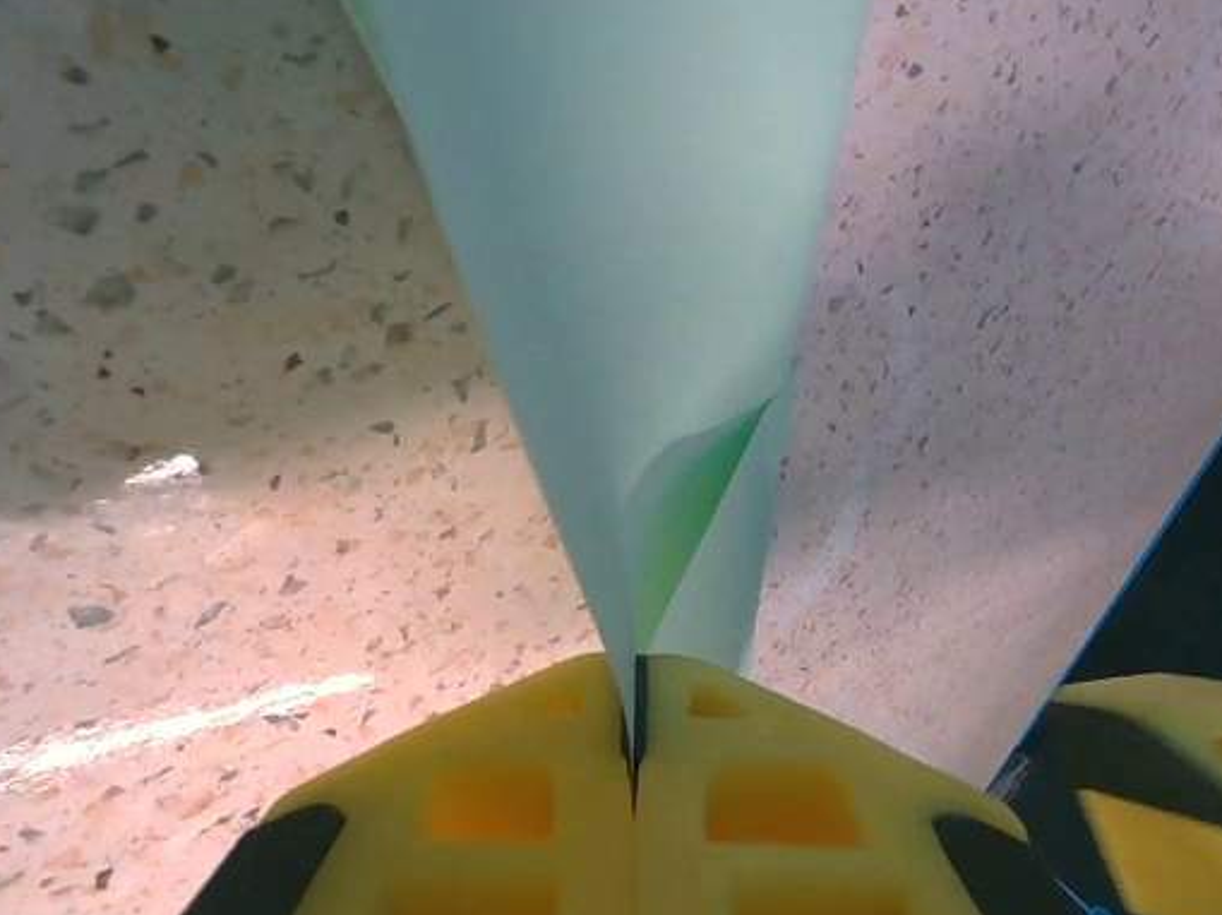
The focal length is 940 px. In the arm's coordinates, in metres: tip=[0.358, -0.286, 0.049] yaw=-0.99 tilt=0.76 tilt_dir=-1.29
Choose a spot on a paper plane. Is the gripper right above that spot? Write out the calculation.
Paper plane: at (625, 142)
Where the gripper would land: (432, 495)
Error right in the picture ≈ 0.031 m
Error up in the picture ≈ 0.038 m
Picture right, in the arm's axes = (cos(yaw), sin(yaw)) = (cos(-0.99), sin(-0.99)) = (0.549, -0.836)
Picture up, in the arm's axes = (-sin(yaw), cos(yaw)) = (0.836, 0.549)
Move = error right × picture right + error up × picture up = 0.031 × (0.549, -0.836) + 0.038 × (0.836, 0.549) = (0.049, -0.005) m
Target = tip + move = (0.358, -0.286) + (0.049, -0.005) = (0.407, -0.291) m
Distance to move = √(0.049² + (-0.005)²) = 0.049 m
Lined up (within 0.02 m)? 0.049 ≥ 0.02, so no
